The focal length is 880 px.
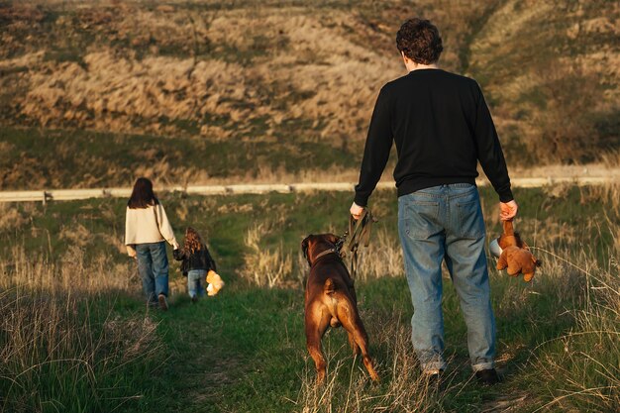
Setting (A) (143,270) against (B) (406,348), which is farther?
(A) (143,270)

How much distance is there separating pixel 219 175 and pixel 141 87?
436 inches

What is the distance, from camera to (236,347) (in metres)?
8.44

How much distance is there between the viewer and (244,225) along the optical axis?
23688mm

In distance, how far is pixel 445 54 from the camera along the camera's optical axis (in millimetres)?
51375

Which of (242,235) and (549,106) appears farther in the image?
(549,106)

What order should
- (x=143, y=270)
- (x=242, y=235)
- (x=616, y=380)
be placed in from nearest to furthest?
(x=616, y=380), (x=143, y=270), (x=242, y=235)

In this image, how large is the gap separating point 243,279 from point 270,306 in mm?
5951

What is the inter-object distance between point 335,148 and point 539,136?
8.73 m

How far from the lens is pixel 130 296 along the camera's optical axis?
11.7 metres

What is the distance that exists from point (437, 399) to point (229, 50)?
45273 mm

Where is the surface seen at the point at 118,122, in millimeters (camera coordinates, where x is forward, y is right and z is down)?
(41781, -9054, -3977)

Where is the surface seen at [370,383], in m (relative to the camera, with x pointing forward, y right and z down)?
(5.98, 0.41, 1.20)

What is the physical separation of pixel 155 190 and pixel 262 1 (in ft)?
107

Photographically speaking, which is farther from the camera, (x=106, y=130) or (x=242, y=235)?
(x=106, y=130)

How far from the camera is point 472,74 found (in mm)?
49594

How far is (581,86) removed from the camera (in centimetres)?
4131

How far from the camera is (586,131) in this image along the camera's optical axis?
37.4 m

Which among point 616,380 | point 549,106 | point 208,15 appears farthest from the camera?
point 208,15

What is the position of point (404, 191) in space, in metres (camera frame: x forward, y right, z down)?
(6.27, 0.67, -0.11)

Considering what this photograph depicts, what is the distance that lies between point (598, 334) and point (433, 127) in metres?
1.83

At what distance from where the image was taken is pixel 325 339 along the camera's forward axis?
25.0ft

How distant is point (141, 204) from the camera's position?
478 inches
